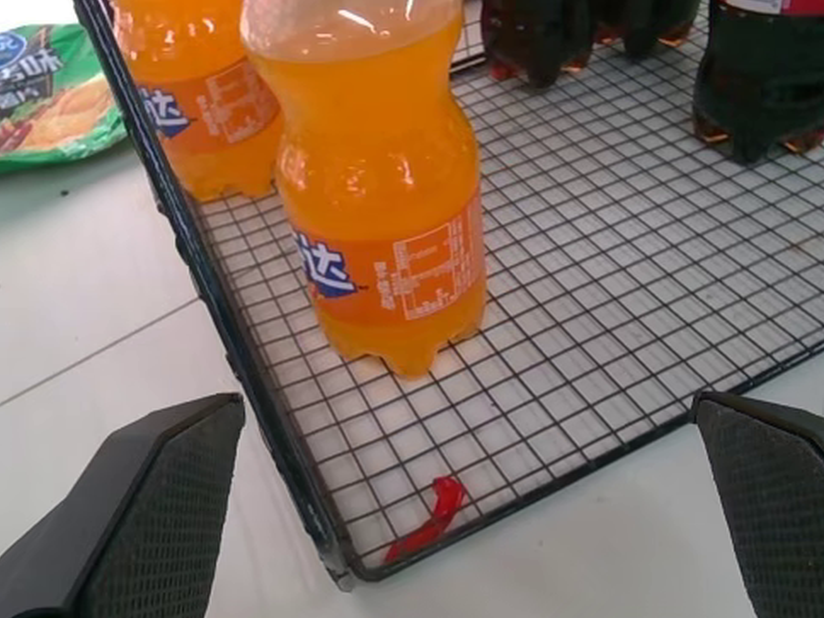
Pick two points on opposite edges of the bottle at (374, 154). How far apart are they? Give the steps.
Physical size ≈ 5.8 cm
Edges: (278, 164), (476, 144)
Size in pixels = √((476 - 278)² + (164 - 144)²) = 199 px
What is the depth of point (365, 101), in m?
0.171
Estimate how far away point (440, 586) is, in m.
0.187
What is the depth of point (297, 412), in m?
0.238
